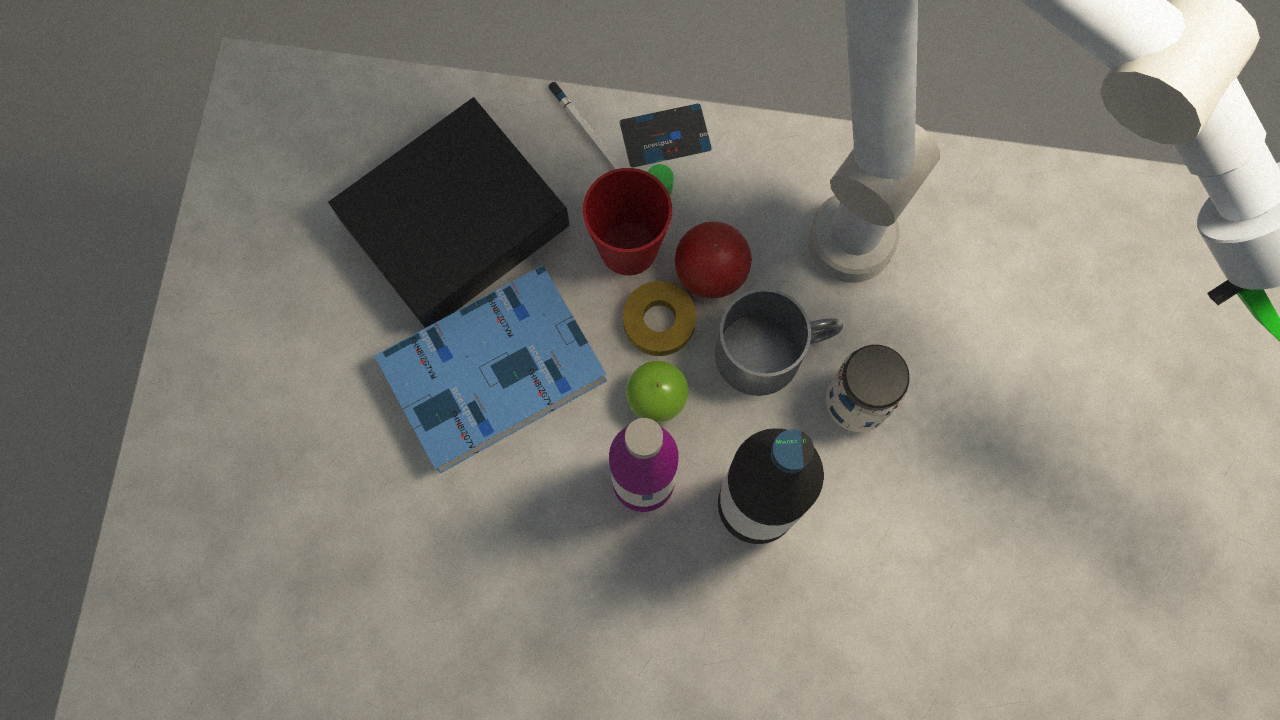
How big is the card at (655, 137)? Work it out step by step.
Actual size ≈ 8.4 cm
Opposite edges: (625, 144), (705, 126)
Size in the image = √((705 − 625)² + (144 − 126)²) = 82 px
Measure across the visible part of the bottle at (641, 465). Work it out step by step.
Actual size ≈ 5.6 cm
Opposite edges: (610, 465), (677, 465)
Size in the image = 677 − 610 = 67 px
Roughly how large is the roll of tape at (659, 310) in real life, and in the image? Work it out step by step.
Actual size ≈ 7.4 cm
Opposite edges: (659, 281), (659, 355)
Size in the image = 355 − 281 = 74 px
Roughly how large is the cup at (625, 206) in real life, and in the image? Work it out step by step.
Actual size ≈ 9.4 cm
Opposite edges: (608, 172), (653, 261)
Size in the image = √((653 − 608)² + (261 − 172)²) = 100 px
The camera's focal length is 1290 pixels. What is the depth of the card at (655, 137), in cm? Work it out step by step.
Depth = focal length × actual size ÷ size in the image = 1290 × 8.4 ÷ 82 = 132.1 cm
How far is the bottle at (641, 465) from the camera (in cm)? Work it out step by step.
Depth = focal length × actual size ÷ size in the image = 1290 × 5.6 ÷ 67 = 107.8 cm
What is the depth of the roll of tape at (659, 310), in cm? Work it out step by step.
Depth = focal length × actual size ÷ size in the image = 1290 × 7.4 ÷ 74 = 129.0 cm
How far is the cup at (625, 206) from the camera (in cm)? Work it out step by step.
Depth = focal length × actual size ÷ size in the image = 1290 × 9.4 ÷ 100 = 121.3 cm
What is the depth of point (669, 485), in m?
1.139
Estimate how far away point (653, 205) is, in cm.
124.5
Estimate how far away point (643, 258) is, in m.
1.227
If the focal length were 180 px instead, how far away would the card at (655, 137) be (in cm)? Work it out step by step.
Depth = focal length × actual size ÷ size in the image = 180 × 8.4 ÷ 82 = 18.4 cm
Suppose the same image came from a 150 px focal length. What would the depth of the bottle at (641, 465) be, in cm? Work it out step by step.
Depth = focal length × actual size ÷ size in the image = 150 × 5.6 ÷ 67 = 12.5 cm
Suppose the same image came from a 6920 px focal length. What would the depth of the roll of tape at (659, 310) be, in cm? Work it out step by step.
Depth = focal length × actual size ÷ size in the image = 6920 × 7.4 ÷ 74 = 692.0 cm
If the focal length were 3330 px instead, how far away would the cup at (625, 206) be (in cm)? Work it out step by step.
Depth = focal length × actual size ÷ size in the image = 3330 × 9.4 ÷ 100 = 313.0 cm
